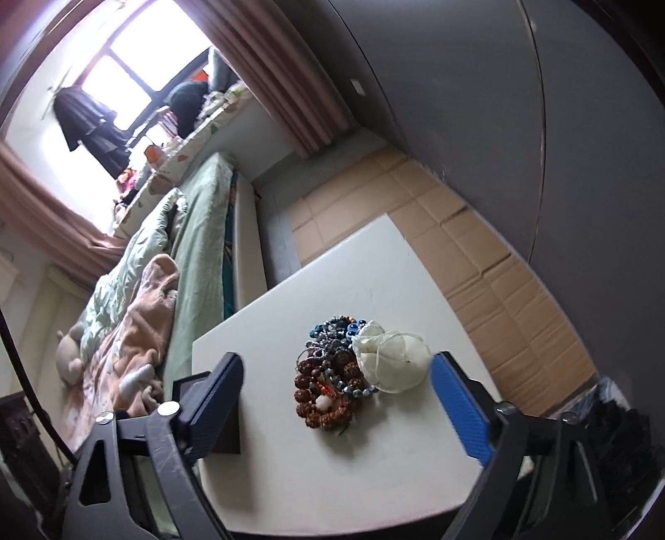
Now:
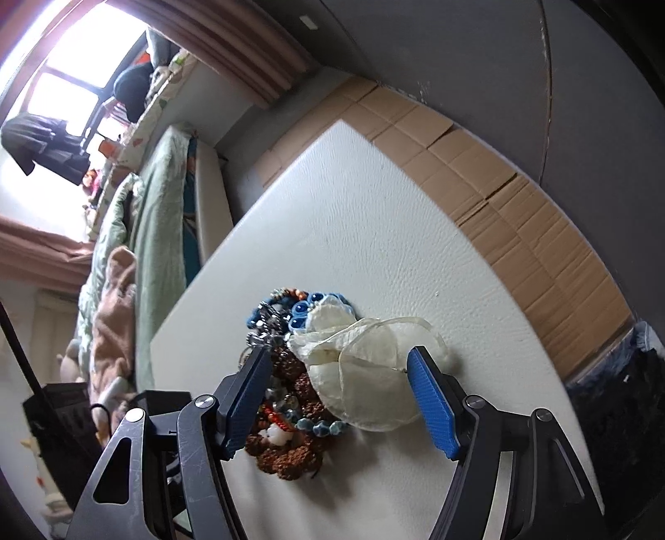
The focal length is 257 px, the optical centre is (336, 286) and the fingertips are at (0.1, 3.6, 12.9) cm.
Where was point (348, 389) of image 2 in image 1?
[379, 366]
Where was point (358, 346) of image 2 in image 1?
[386, 344]
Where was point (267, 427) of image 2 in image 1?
[315, 398]
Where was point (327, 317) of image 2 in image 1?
[372, 330]
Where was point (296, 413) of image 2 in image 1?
[343, 384]
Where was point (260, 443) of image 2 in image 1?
[311, 407]
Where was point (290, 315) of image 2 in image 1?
[344, 330]
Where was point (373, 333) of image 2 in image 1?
[395, 339]
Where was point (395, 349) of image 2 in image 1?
[404, 349]
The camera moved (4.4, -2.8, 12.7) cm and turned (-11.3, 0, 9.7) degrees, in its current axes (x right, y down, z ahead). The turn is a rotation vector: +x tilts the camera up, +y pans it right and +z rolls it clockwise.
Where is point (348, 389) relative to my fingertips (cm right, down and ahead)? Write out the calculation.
Same point in image 1: (379, 366)
Lens distortion: small
With the camera's turn undone = (379, 366) rotated by (11.3, 0, -9.7) degrees = (386, 305)
Parallax in y = 305 - 389 = -84 px
Pixels from centre = 305 - 286 = 19 px
Depth = (focal length * move down - pixels from centre * move ahead) / parallax = (257 * (-2.8) - 19 * 12.7) / (-84) = (-719.6 - 241.3) / (-84) = -960.9 / (-84) = 11.4 cm
Right of the camera ~ 0.6 cm
Down from the camera ~ 4.9 cm
Offset = (right, down, depth) - fingertips = (0.6, 4.9, 11.4) - (0.1, 3.6, 12.9) = (0.5, 1.3, -1.5) cm
Between the fingers? yes
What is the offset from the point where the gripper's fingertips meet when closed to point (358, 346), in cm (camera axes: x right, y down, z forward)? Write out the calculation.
Same point in image 1: (386, 344)
Lens distortion: small
With the camera's turn undone = (386, 344) rotated by (11.3, 0, -9.7) degrees = (390, 284)
Parallax in y = 284 - 346 = -62 px
Pixels from centre = 284 - 286 = -2 px
Depth = (focal length * move down - pixels from centre * move ahead) / parallax = (257 * (-2.8) - (-2) * 12.7) / (-62) = (-719.6 - (-25.4)) / (-62) = -694.2 / (-62) = 11.2 cm
Right of the camera = (x - centre x) * depth / focal length = (358 - 336) * 11.2 / 257 = 1.0 cm
Down from the camera = (y - centre y) * depth / focal length = (346 - 286) * 11.2 / 257 = 2.6 cm
Offset = (right, down, depth) - fingertips = (1.0, 2.6, 11.2) - (0.1, 3.6, 12.9) = (0.9, -1.0, -1.7) cm
Between the fingers? maybe
